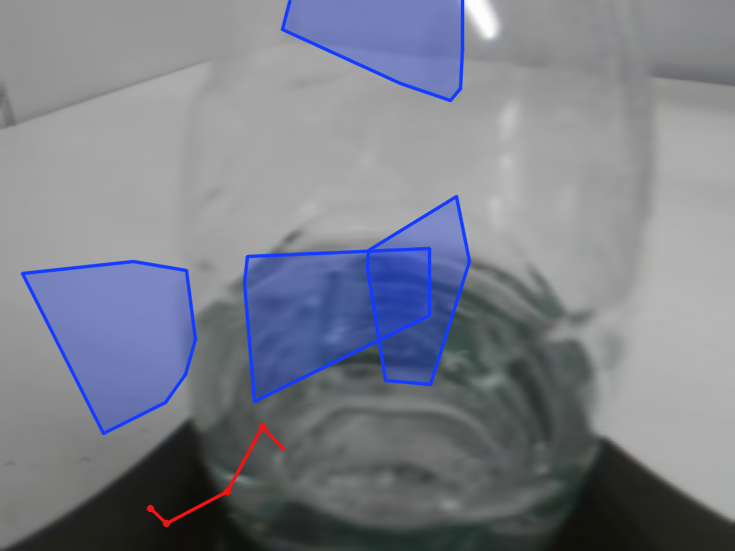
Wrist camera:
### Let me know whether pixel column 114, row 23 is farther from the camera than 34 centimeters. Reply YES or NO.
YES

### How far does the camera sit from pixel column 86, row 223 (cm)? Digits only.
28.3

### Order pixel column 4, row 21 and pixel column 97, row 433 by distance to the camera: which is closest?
pixel column 97, row 433

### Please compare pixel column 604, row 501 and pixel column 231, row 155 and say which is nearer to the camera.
pixel column 604, row 501

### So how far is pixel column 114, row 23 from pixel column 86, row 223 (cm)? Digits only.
26.7

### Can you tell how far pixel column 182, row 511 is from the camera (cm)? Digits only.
7.3

